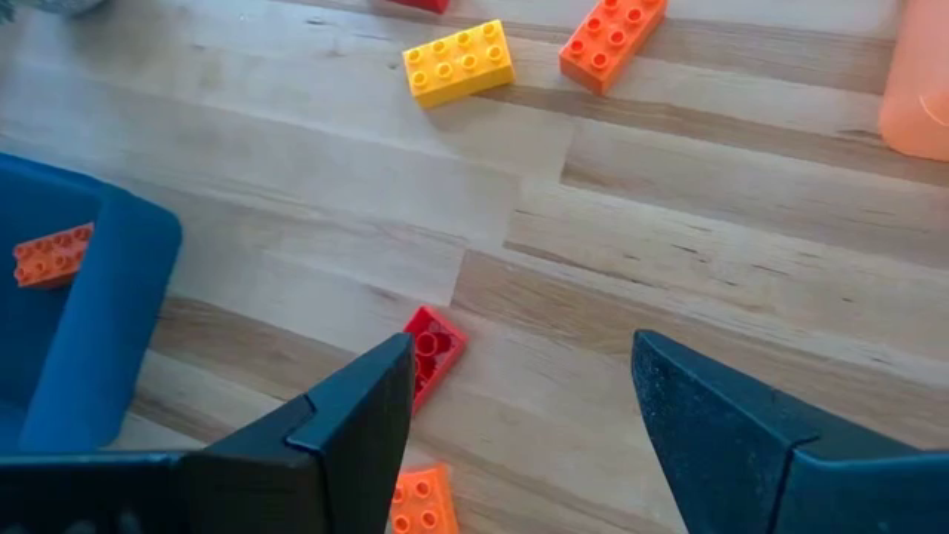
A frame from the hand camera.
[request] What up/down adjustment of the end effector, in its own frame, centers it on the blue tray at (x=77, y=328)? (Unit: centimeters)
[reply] Down 7.5 centimeters
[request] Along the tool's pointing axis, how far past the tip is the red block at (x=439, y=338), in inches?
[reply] 5.9 inches
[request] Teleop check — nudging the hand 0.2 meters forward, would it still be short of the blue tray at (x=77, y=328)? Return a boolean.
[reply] False
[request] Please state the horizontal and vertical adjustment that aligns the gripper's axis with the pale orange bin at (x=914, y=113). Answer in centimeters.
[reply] Right 19.3 centimeters, then up 4.5 centimeters
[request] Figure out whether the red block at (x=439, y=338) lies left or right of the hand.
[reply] Left
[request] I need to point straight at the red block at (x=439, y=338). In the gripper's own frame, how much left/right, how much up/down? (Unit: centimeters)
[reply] Left 3.7 centimeters, then down 8.0 centimeters
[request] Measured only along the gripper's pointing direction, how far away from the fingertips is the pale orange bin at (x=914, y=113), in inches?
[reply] 5.6 inches
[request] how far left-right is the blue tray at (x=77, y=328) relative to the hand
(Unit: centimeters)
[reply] Left 24.9 centimeters
